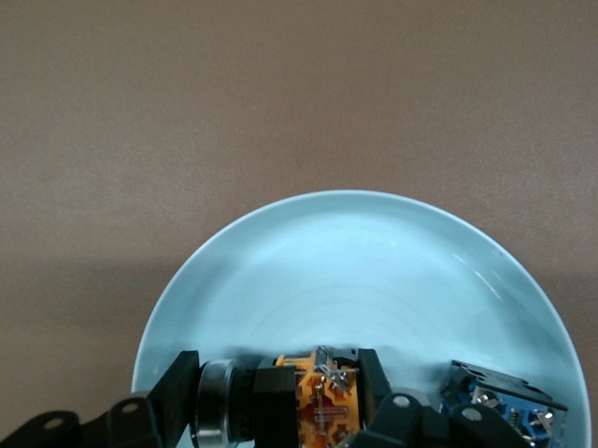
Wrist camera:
### Depth of the orange switch located at [319, 400] from the viewer in cm? Write numbers in words.
Fourteen centimetres

### Depth of the spot at [507, 71] from the viewer in cm? Write numbers in words.
Sixteen centimetres

### Depth of the spot at [292, 297] from the viewer in cm? Write numbers in words.
Seventeen centimetres

